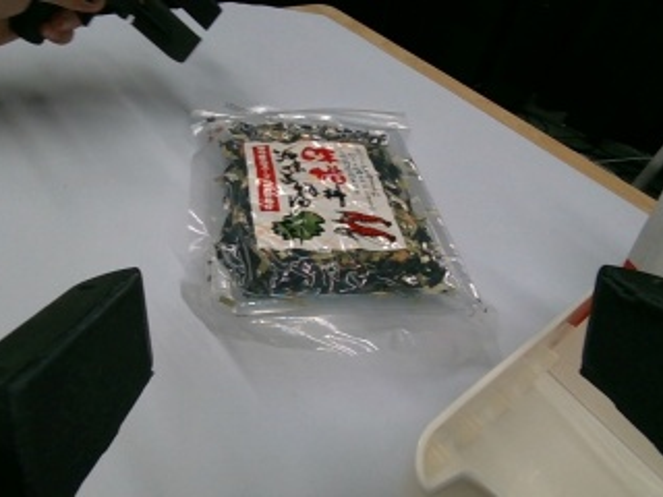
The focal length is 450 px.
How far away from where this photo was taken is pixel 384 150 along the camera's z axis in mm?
379

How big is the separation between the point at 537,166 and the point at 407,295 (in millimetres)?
242

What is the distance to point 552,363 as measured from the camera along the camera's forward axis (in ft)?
0.844

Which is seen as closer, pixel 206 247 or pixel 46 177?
pixel 206 247

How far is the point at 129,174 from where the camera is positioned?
323 millimetres

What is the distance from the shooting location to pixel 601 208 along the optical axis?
401 millimetres

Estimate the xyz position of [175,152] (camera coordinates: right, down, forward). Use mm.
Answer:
(-123, -76, 351)

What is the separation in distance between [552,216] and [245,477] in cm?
31.4

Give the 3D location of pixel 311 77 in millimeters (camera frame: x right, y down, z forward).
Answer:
(-21, -181, 476)

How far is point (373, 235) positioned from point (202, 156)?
5.72 inches

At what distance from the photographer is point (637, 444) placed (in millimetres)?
234

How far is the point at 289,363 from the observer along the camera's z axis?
242 mm

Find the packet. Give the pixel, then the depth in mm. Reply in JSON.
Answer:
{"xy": [322, 212], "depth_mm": 306}

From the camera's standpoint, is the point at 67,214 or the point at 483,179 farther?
the point at 483,179

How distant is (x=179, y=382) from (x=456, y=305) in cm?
16.8

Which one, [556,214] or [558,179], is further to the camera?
[558,179]

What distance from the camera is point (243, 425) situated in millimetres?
215

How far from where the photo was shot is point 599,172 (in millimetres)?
473
